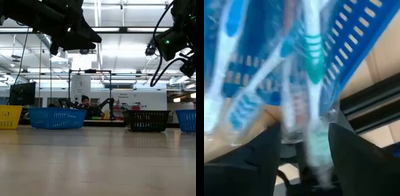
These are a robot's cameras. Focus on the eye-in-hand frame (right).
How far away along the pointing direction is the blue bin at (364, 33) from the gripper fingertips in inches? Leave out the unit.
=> 1.6
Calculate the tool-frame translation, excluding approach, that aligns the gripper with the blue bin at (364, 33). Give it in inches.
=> right by 1.7, then up by 2.2
